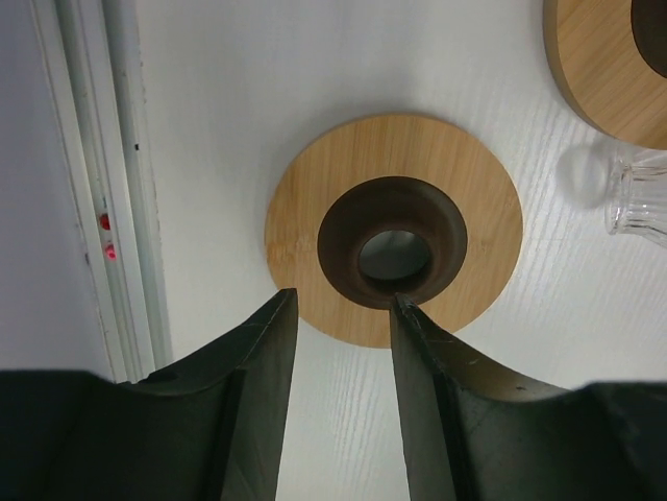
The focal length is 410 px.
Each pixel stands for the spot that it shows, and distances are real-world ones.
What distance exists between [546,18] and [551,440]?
16.6 centimetres

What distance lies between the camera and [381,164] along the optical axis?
0.173 metres

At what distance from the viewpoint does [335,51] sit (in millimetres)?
163

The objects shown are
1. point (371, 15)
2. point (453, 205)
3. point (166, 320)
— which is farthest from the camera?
point (166, 320)

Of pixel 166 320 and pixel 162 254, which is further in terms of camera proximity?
pixel 166 320

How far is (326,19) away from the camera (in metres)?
0.158

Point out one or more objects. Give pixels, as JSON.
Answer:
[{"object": "small glass pot", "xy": [637, 198]}]

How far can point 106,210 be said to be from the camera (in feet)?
0.738

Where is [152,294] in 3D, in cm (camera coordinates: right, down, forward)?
(-11.1, 2.6, 24.1)

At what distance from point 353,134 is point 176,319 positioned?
0.476 ft

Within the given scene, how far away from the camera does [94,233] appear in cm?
23.6

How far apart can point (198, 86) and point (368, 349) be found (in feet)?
0.523

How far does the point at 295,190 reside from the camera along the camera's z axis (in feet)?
0.588

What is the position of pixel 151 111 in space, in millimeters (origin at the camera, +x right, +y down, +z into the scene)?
(-82, -61, 177)

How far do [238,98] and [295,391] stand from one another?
0.171m

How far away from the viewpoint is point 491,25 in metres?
0.157

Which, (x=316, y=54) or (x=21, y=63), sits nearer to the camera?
(x=316, y=54)

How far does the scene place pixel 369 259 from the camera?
0.669ft
